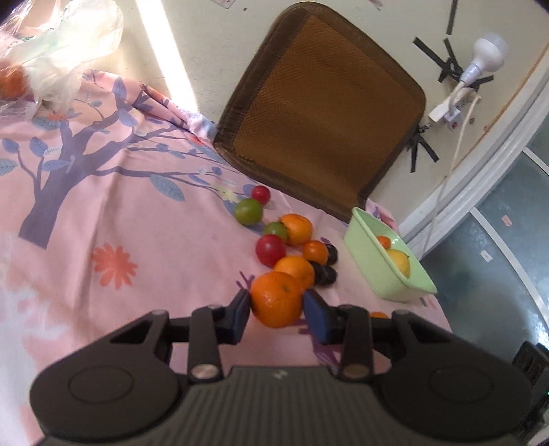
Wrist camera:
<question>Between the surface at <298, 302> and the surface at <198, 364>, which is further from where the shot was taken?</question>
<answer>the surface at <298, 302></answer>
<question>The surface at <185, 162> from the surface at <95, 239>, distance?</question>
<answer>roughly 6.9 inches</answer>
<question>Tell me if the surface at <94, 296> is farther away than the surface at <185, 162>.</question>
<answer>nope</answer>
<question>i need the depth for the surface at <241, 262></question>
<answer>roughly 8.8 inches</answer>
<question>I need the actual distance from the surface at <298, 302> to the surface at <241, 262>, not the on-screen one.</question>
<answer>roughly 3.6 inches</answer>
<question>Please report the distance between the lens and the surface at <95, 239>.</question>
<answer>roughly 5.4 inches</answer>
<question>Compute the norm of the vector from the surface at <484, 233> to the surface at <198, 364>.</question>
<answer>roughly 30.6 inches</answer>
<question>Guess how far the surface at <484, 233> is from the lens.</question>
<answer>roughly 21.8 inches</answer>
